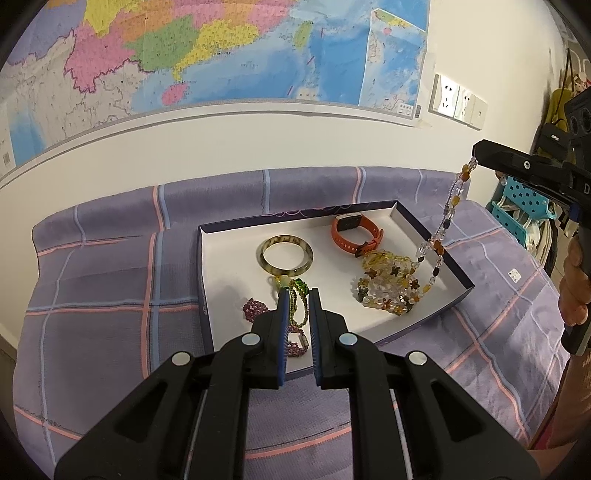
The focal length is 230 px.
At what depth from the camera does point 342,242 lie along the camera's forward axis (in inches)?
10.94

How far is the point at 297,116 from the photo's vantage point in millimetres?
304

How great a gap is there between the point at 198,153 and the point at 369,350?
32.1cm

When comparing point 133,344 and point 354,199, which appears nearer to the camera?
point 133,344

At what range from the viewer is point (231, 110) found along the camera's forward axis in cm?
26.7

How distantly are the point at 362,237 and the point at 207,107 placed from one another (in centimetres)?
28.0

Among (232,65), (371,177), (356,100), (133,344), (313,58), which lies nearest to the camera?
(133,344)

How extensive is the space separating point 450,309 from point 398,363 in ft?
0.730

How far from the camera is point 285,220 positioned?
0.290 metres

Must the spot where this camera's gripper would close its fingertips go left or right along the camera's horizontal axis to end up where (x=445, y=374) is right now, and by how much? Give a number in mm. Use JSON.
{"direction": "right", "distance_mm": 49}

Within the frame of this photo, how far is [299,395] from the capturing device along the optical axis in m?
0.154

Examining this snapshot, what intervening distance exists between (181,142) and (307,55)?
21.6 cm

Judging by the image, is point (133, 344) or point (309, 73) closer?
point (133, 344)

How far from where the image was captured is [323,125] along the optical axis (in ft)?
1.068

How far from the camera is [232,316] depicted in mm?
203

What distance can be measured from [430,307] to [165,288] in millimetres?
301

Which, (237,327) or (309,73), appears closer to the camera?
(237,327)

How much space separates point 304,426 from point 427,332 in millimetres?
161

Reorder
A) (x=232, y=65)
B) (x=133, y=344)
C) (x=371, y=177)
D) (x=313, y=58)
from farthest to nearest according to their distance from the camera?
(x=371, y=177) → (x=313, y=58) → (x=232, y=65) → (x=133, y=344)

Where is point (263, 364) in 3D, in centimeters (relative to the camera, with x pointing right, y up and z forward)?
(-1.2, -4.4, 6.9)

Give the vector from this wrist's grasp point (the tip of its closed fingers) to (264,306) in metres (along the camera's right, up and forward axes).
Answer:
(-0.030, -0.029, 0.075)

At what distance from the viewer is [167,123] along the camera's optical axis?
0.245 metres

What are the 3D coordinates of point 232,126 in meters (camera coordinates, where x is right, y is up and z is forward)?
(-0.091, 0.158, 0.284)

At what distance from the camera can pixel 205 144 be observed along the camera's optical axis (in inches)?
11.30

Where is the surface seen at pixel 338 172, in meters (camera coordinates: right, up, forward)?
(0.071, 0.112, 0.372)

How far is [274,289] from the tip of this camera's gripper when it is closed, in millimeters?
106

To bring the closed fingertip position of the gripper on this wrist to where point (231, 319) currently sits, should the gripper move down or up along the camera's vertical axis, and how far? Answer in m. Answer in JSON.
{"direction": "down", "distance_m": 0.043}
